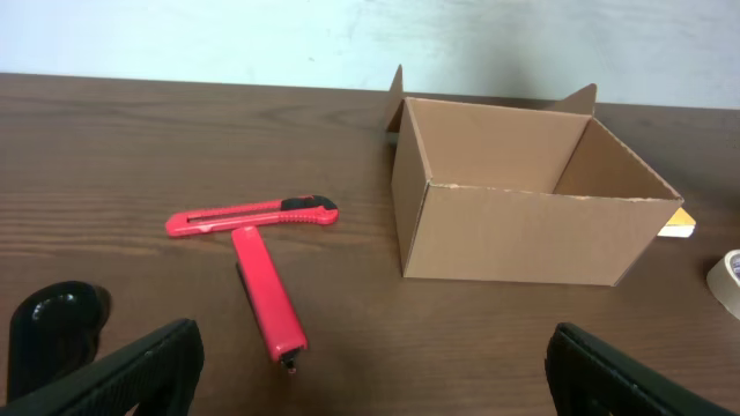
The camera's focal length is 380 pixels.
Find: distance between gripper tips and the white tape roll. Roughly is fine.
It's 38 centimetres.
